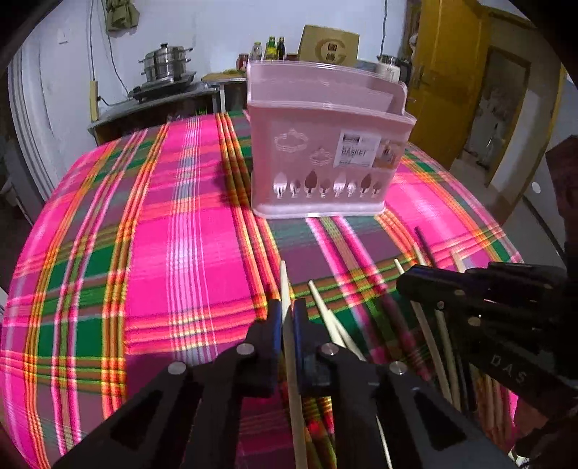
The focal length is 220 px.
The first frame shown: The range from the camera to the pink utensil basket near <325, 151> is 16.6 cm.
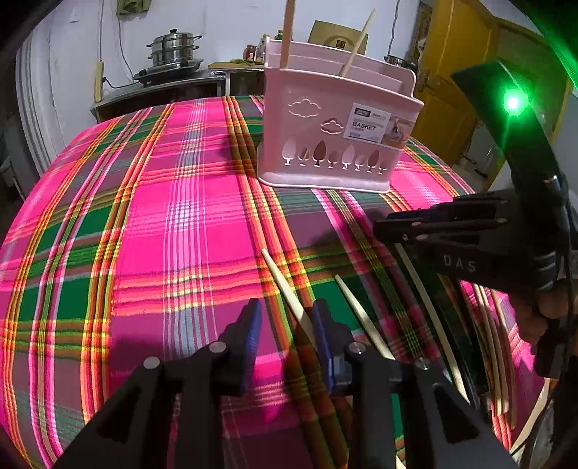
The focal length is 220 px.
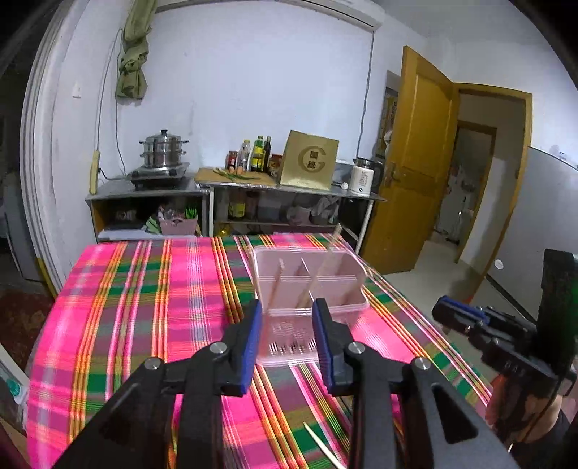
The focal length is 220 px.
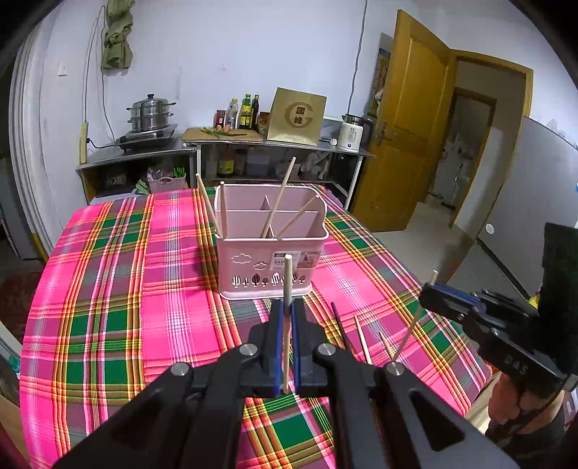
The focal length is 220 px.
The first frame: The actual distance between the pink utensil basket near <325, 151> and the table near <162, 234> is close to 16.4 cm.
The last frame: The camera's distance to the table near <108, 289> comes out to 27.4 cm.
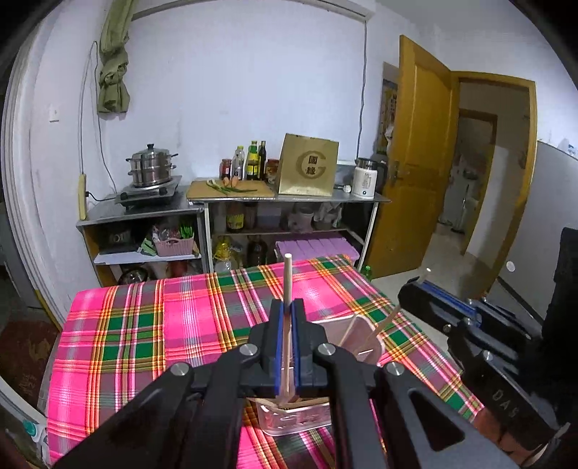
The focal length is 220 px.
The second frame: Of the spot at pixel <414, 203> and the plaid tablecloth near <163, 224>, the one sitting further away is the spot at pixel <414, 203>.
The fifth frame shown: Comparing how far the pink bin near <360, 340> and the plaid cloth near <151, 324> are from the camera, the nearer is the pink bin.
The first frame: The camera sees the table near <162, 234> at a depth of 18.9 cm.
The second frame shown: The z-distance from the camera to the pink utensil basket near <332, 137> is 17.1 cm.
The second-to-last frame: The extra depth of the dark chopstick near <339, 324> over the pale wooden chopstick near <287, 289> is 18.6 cm.
